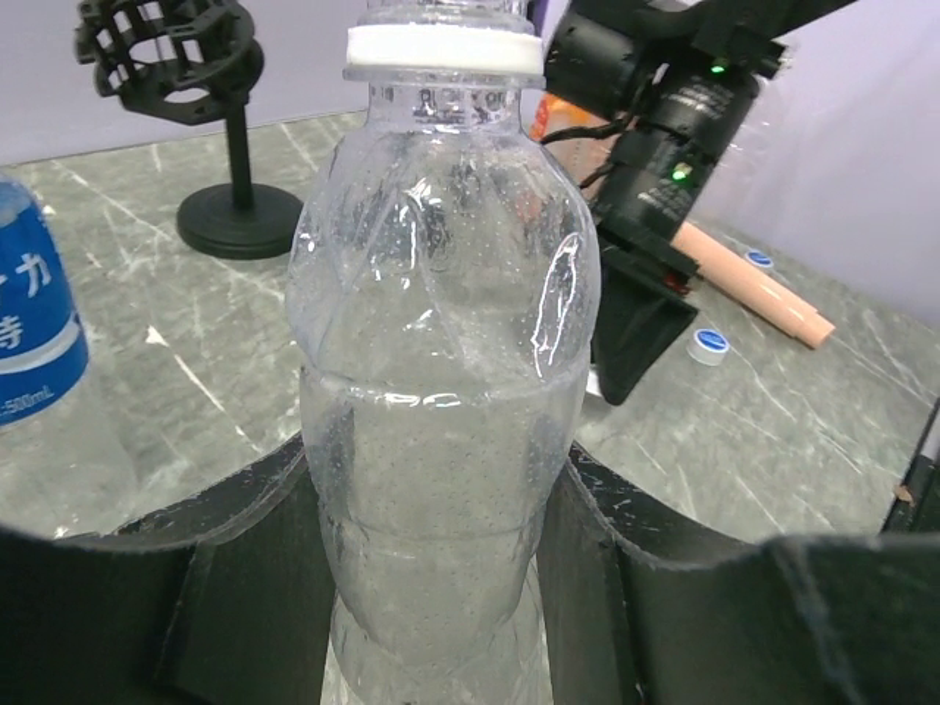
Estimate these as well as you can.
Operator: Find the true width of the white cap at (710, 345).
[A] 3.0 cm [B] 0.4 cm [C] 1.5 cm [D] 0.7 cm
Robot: [A]
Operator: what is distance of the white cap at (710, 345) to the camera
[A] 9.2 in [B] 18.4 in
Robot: [B]
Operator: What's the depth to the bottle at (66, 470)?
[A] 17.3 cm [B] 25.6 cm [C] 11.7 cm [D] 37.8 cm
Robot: [B]
